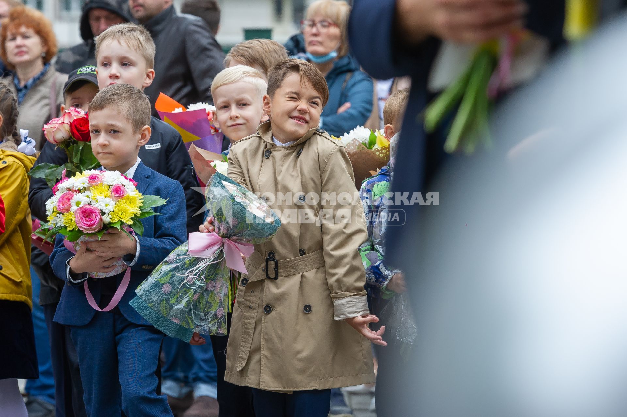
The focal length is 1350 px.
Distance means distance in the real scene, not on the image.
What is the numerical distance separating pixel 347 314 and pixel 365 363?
0.42m

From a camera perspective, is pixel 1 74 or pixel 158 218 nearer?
pixel 158 218

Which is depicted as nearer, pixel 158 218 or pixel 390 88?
pixel 158 218

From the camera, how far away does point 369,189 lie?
22.9ft

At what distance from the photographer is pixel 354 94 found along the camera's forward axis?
9953 mm

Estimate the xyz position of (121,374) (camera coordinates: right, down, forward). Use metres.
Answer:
(-0.87, 0.75, 6.13)

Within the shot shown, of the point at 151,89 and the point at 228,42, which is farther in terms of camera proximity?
the point at 228,42

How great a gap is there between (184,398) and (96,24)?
3.12 metres

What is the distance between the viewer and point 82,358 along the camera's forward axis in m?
6.36

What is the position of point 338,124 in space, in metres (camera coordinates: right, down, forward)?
(0.18, -0.59, 9.53)

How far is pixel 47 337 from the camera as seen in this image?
9.90m

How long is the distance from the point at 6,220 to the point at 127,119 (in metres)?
1.05

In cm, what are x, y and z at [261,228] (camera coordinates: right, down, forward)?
(-21, 8, 545)

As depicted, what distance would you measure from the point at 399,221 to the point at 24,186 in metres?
4.87

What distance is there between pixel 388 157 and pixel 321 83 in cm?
108

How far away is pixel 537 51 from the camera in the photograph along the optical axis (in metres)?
2.20

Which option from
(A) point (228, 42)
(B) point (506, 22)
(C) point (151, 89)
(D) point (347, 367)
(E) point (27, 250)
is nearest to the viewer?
(B) point (506, 22)

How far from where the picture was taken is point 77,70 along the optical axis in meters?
8.16

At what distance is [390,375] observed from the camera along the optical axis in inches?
242

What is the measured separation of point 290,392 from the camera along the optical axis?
5875 millimetres

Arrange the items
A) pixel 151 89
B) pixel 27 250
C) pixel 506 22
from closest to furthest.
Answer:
pixel 506 22 → pixel 27 250 → pixel 151 89

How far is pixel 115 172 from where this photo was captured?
20.3 ft

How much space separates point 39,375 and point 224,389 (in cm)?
264
